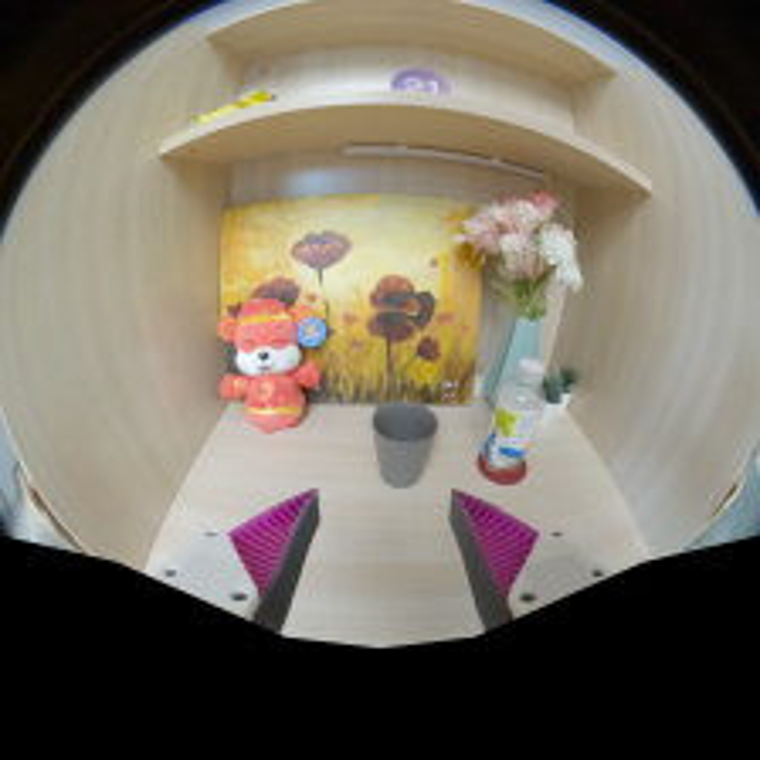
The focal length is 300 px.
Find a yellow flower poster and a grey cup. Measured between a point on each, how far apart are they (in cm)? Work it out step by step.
Yellow flower poster: pixel (395, 290), depth ≈ 51.2 cm
Grey cup: pixel (405, 432), depth ≈ 43.7 cm
Difference across the image ≈ 23.8 cm
Depth difference = 51.2 - 43.7 = 7.5 cm
Straight-line distance = √(difference across the image² + depth difference²) = √(23.8² + 7.5²) = 25.0 cm
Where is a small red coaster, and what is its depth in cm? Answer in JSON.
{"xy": [497, 476], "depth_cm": 42.2}
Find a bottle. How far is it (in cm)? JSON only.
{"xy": [517, 402], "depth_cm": 36.3}
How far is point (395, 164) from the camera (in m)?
0.455
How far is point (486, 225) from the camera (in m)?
0.373
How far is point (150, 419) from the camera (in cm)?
32.4
